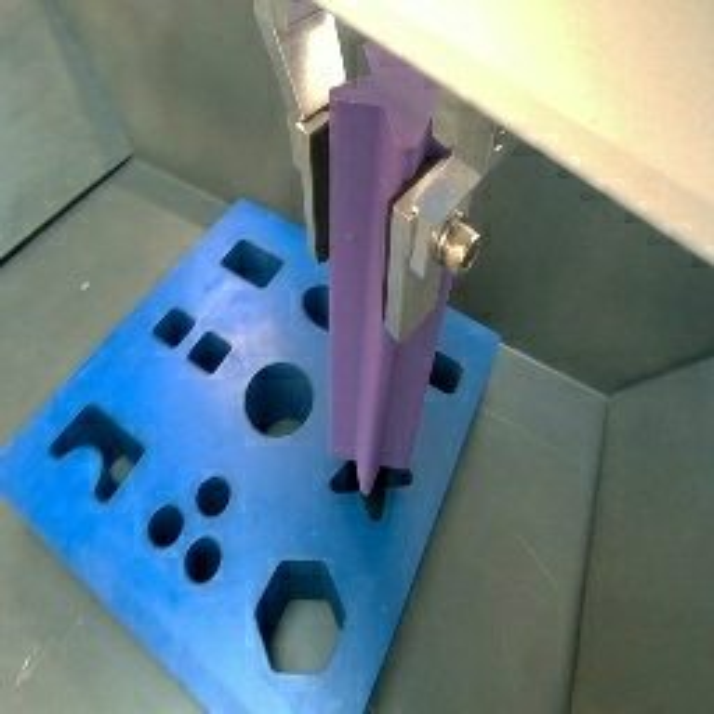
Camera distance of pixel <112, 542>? 22.4 cm
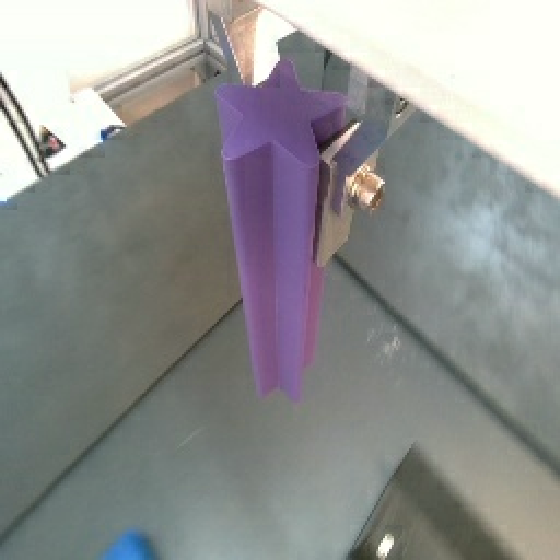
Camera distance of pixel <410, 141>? 46.5 cm
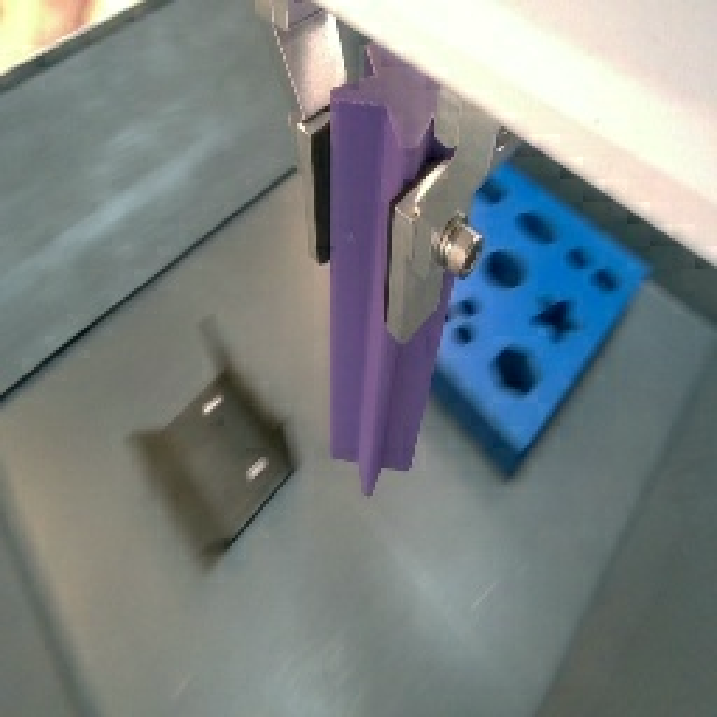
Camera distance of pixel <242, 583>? 38.4 cm
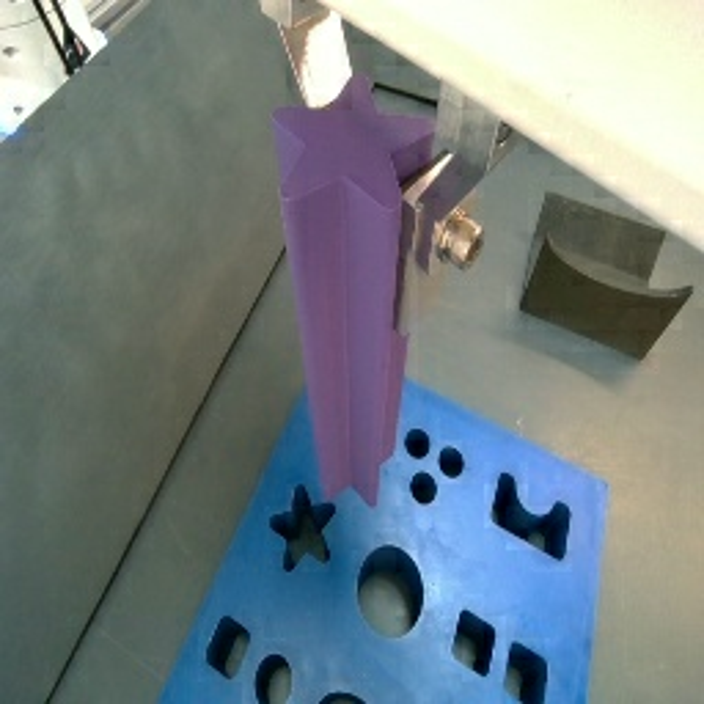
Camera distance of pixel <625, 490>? 35.6 cm
